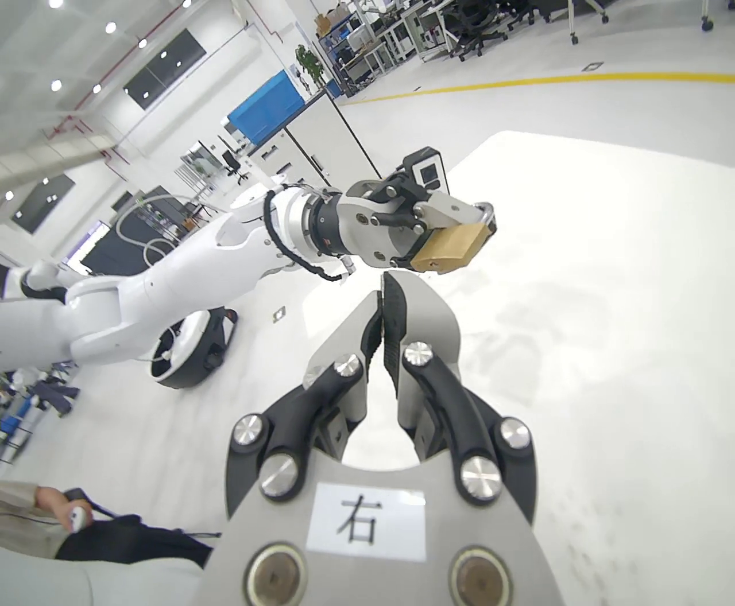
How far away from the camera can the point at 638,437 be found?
0.20 m

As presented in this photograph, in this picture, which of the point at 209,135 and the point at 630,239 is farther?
the point at 209,135

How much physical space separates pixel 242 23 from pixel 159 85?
75.74 inches

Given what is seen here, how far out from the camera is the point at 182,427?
1916 mm

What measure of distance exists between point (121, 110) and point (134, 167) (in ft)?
3.40

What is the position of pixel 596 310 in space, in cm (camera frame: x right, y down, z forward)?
(23.1, 2.4, 27.6)

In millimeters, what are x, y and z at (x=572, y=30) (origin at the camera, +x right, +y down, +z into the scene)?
(1655, -2138, 2089)

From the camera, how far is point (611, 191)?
1.137ft

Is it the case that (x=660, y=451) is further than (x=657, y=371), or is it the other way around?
(x=657, y=371)

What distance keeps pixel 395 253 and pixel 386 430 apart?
8.99 inches

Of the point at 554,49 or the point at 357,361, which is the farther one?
the point at 554,49

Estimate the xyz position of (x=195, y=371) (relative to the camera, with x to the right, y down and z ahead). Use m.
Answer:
(-1.378, 0.656, 2.067)

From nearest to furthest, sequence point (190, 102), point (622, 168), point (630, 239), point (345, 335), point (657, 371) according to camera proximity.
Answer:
point (345, 335) < point (657, 371) < point (630, 239) < point (622, 168) < point (190, 102)

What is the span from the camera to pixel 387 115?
3743mm

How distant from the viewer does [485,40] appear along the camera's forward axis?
3590 mm

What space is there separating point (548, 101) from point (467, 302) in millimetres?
2289

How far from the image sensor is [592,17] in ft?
7.61

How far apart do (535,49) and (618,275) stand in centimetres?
350.3

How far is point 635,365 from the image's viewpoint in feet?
0.75

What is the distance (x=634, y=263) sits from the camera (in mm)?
280

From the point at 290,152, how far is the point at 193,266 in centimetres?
177.9

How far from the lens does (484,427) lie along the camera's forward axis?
0.07 m

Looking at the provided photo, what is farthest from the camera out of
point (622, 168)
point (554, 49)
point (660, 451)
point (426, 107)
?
point (426, 107)
